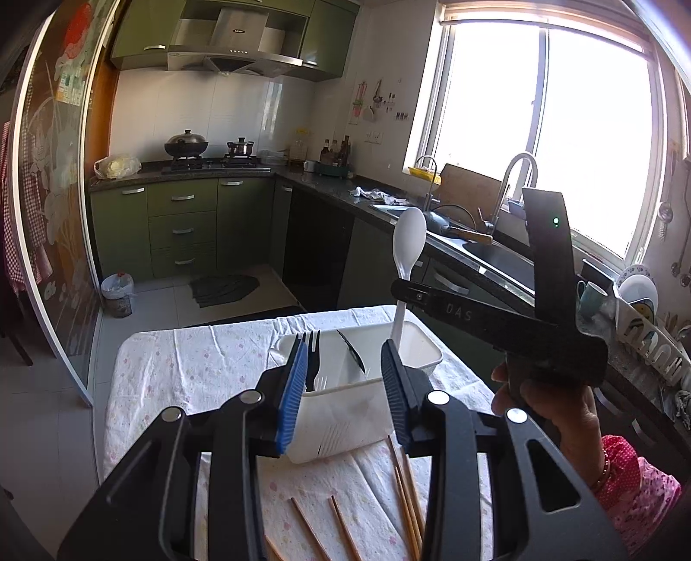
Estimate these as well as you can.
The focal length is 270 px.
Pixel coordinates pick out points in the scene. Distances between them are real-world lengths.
<question>Give an estimate of the distance between point x=420, y=122 and point x=272, y=166.</question>
<answer>118cm</answer>
<question>what depth is point x=553, y=287 at</question>
<answer>11cm</answer>
<question>Give me the range from the camera to point x=272, y=166.</question>
<answer>193cm</answer>
<question>depth from camera for point x=175, y=111</question>
<answer>141cm</answer>
<question>How far back from the lens is point x=249, y=486?</question>
<answer>5cm</answer>
<question>Distance of point x=268, y=263 from the lens?</question>
<answer>203cm</answer>
<question>Give me the depth of point x=215, y=222.</question>
<answer>160cm</answer>
